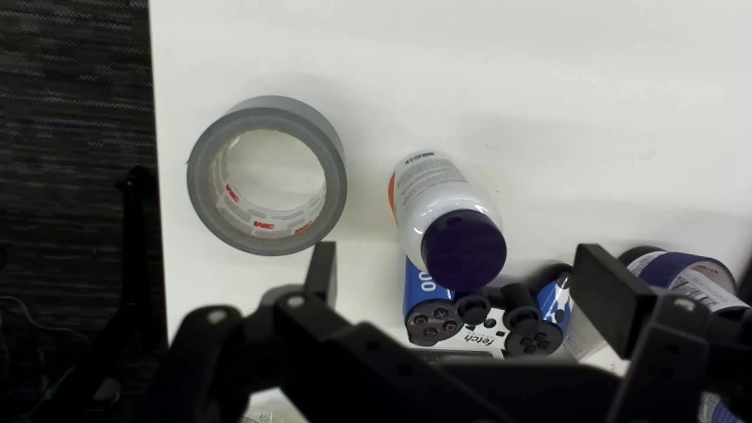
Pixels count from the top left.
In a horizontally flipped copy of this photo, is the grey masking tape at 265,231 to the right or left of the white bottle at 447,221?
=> Right
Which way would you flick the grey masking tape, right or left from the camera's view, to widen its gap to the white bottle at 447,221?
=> Left
